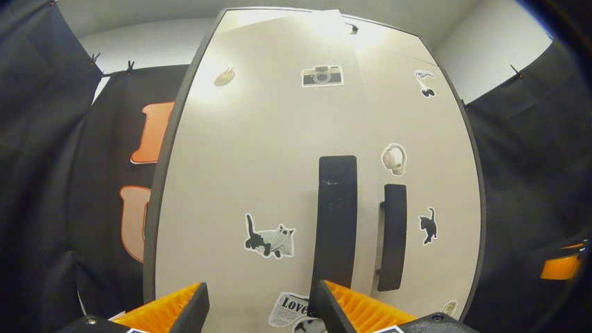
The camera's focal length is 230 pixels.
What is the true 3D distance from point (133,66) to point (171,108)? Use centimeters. 51.3 centimeters
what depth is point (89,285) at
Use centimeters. 45.3 centimeters
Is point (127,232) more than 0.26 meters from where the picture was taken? yes
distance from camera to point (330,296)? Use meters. 0.118 meters
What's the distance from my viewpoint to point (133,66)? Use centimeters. 87.0 centimeters
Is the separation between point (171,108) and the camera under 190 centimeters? yes
